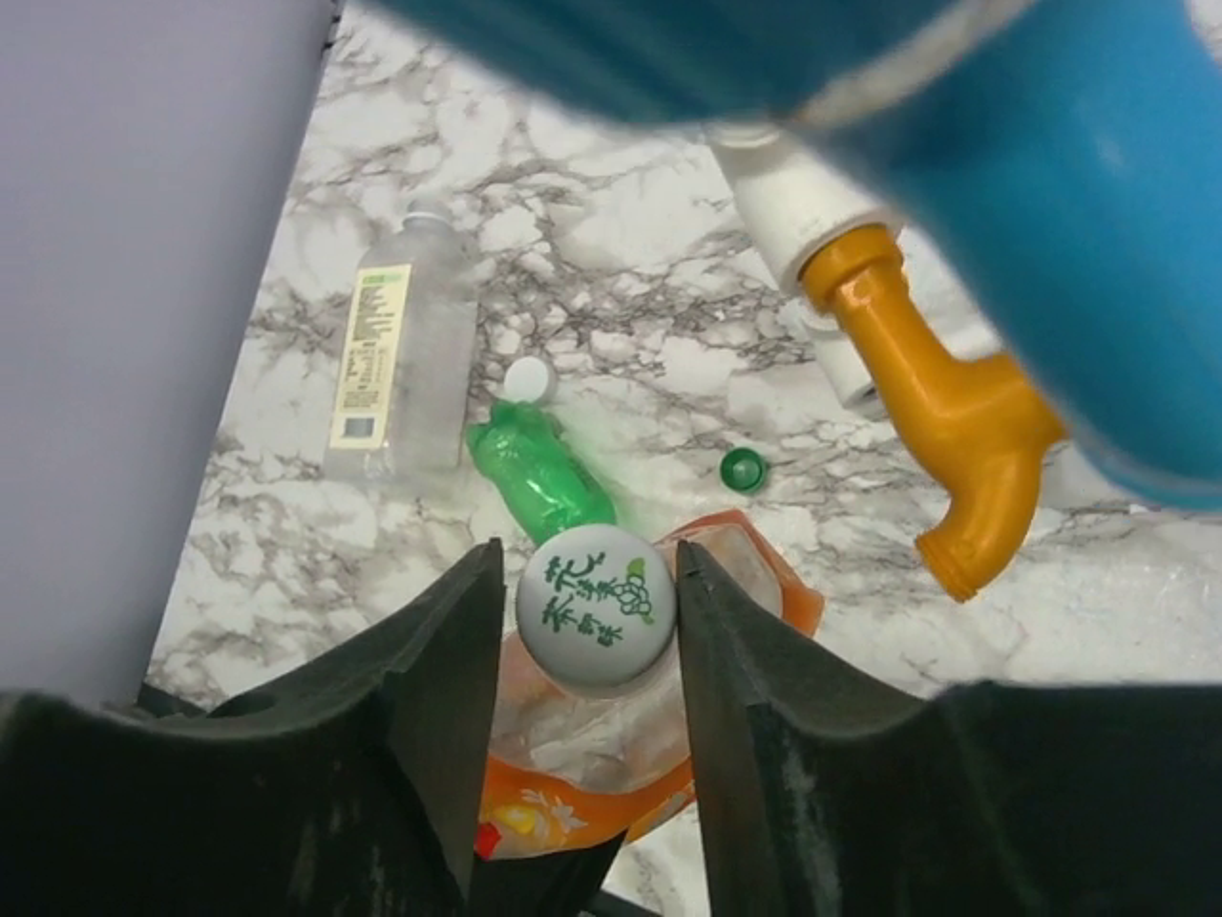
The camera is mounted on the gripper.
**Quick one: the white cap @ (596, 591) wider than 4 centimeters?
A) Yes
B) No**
B)

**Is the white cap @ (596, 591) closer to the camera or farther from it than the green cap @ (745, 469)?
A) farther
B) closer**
B)

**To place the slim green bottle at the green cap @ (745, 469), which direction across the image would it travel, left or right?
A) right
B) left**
A)

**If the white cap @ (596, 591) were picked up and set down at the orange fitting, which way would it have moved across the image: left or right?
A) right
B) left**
A)

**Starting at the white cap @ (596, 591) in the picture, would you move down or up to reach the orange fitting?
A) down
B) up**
B)

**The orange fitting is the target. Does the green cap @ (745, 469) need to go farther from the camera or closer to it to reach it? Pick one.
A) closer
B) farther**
A)

